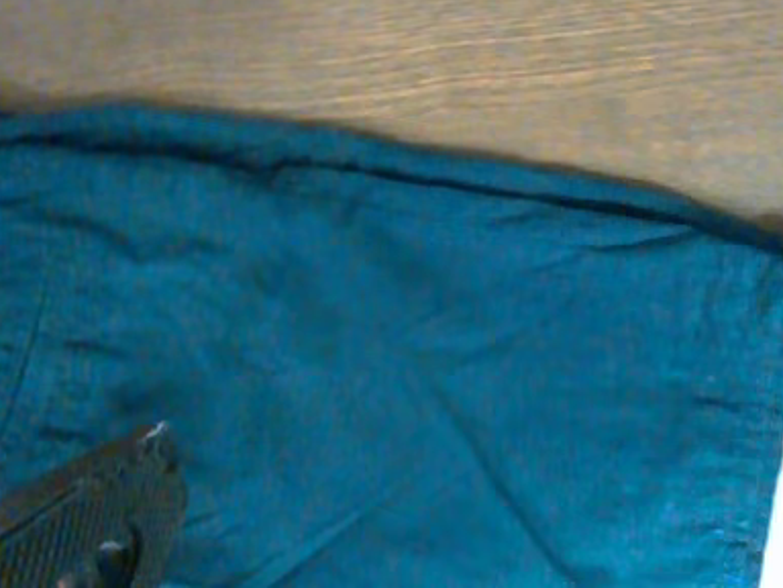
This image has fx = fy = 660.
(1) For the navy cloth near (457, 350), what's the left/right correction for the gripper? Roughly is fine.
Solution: left 2 centimeters
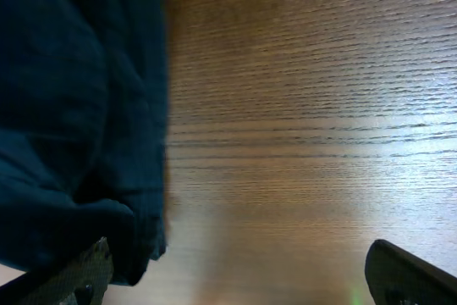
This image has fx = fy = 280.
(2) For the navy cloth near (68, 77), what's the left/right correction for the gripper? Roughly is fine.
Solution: left 9 centimeters
